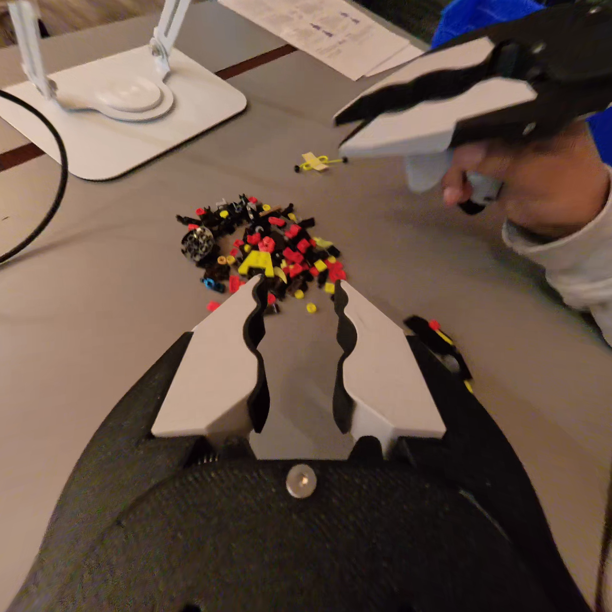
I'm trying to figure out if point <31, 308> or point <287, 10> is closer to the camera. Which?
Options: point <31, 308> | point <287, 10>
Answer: point <31, 308>
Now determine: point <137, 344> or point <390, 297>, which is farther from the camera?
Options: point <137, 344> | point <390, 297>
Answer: point <390, 297>
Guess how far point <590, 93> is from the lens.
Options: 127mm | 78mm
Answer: 127mm
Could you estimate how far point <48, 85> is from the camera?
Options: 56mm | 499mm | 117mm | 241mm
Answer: 241mm
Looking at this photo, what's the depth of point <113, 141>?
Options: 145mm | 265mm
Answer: 265mm
